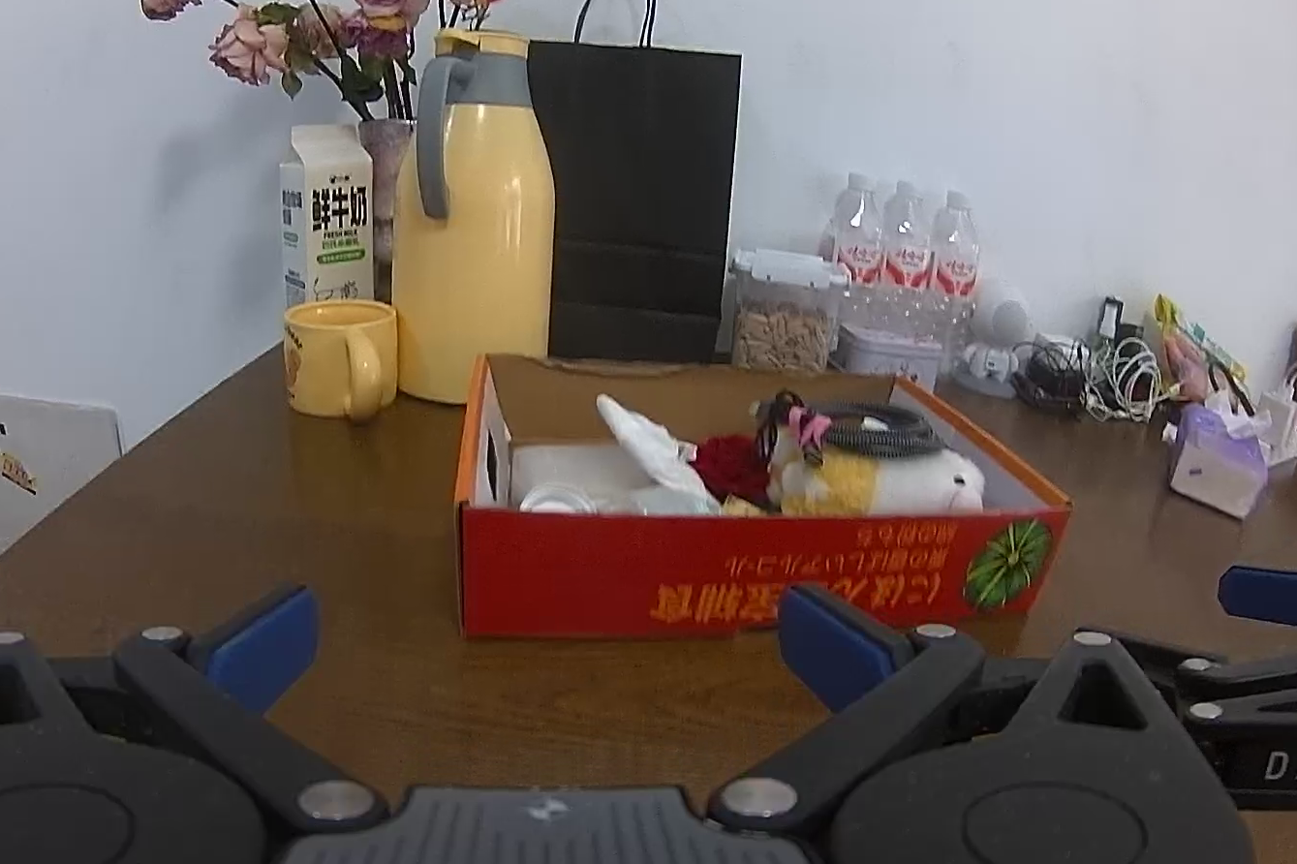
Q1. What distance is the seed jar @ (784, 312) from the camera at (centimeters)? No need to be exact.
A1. 68 centimeters

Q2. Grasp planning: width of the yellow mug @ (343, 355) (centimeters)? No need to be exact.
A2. 9 centimeters

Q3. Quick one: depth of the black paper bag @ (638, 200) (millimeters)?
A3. 680 millimeters

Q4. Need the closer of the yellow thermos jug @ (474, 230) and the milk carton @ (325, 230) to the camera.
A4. the yellow thermos jug

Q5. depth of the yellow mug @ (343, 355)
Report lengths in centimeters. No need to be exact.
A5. 54 centimeters

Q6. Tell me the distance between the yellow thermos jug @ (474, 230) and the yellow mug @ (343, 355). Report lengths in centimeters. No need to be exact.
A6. 14 centimeters

